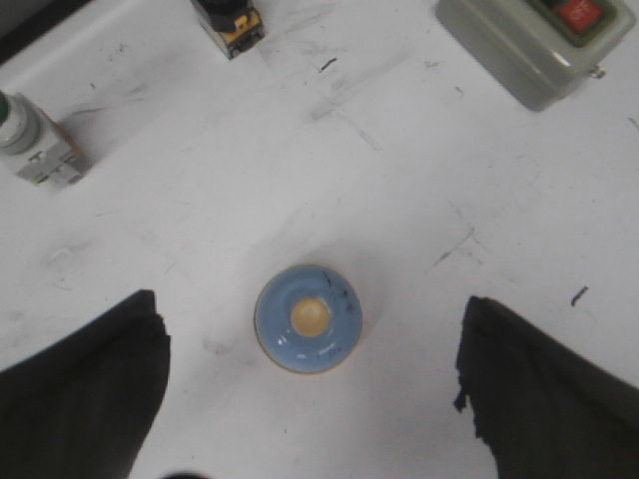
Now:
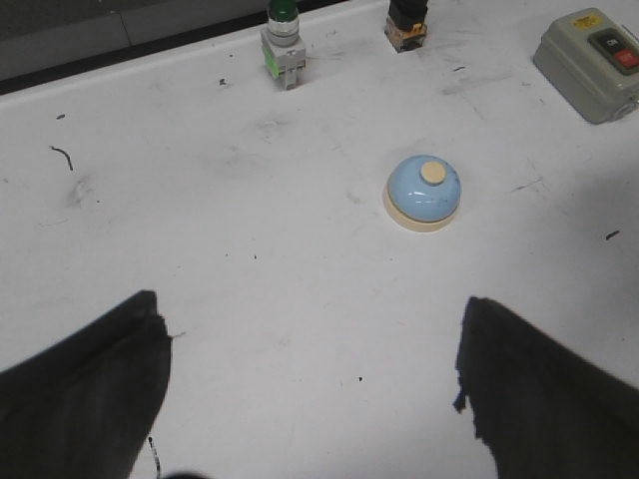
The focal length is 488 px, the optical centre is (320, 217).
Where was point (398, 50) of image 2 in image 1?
[229, 55]
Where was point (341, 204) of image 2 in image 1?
[198, 363]
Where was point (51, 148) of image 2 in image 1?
out of view
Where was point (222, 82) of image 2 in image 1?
out of view
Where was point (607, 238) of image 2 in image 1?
[572, 302]
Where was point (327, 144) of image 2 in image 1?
[157, 264]
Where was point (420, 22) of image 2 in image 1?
[244, 14]
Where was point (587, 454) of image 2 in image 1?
on the gripper
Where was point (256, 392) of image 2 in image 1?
out of view
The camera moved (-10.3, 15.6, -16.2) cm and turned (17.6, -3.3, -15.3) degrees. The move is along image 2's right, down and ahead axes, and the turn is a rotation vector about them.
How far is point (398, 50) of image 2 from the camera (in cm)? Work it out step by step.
Same point in image 1: (229, 55)
Lens distortion: small
Without the rotation = (229, 55) rotated by (-17.6, 3.3, 15.3) degrees = (286, 196)
Disparity in y = 196 - 50 = 146 px
Pixels from centre = 196 - 217 = -21 px
Depth = (focal length * move down - pixels from centre * move ahead) / disparity = (488 * 15.6 - (-21) * (-16.2)) / 146 = (7612.8 - 340.2) / 146 = 7272.6 / 146 = 49.8 cm
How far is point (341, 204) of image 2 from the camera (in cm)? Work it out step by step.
Same point in image 1: (198, 363)
Lens distortion: small
Without the rotation = (198, 363) rotated by (-17.6, 3.3, 15.3) degrees = (152, 501)
Disparity in y = 501 - 204 = 297 px
Pixels from centre = 501 - 217 = 284 px
Depth = (focal length * move down - pixels from centre * move ahead) / disparity = (488 * 15.6 - 284 * (-16.2)) / 297 = (7612.8 - (-4600.8)) / 297 = 12213.6 / 297 = 41.1 cm
